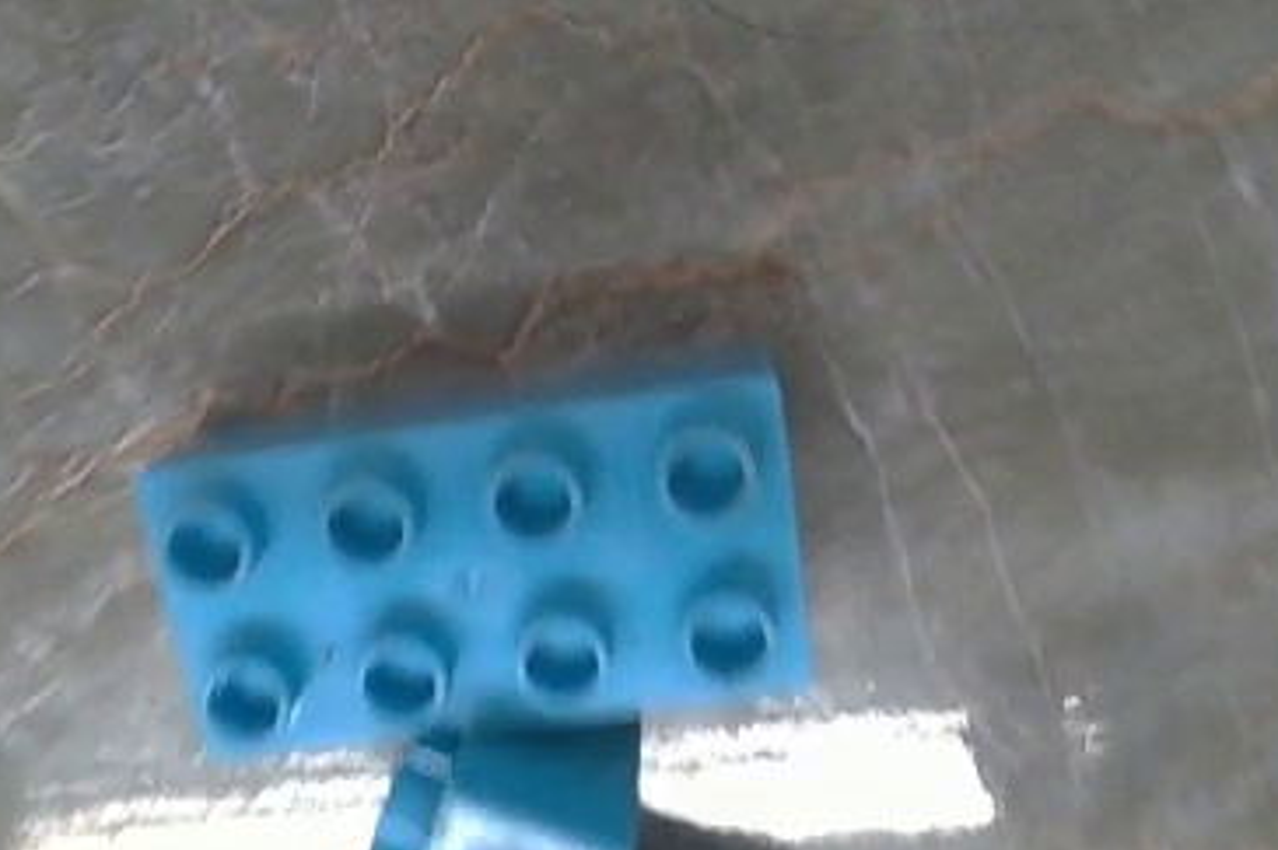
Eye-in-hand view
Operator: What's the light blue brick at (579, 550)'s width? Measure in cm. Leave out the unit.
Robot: 3.2
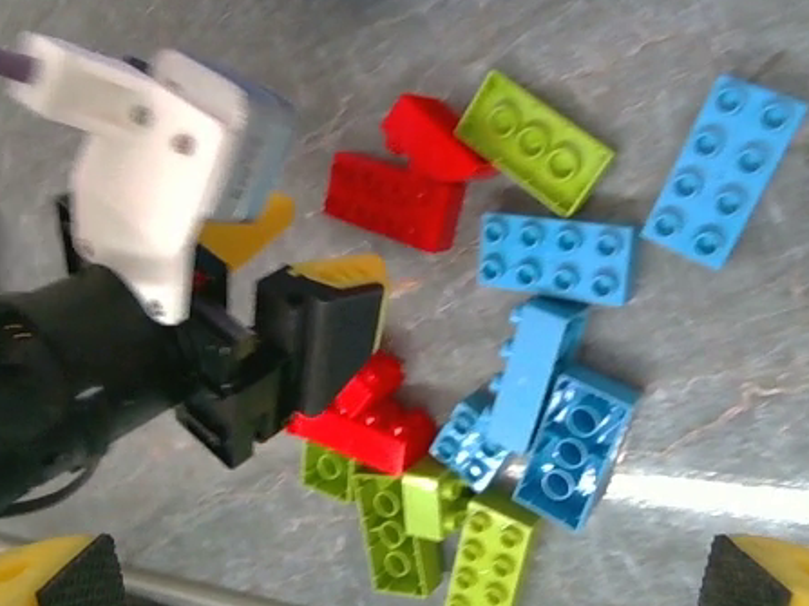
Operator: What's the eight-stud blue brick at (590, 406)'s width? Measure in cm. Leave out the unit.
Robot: 3.3
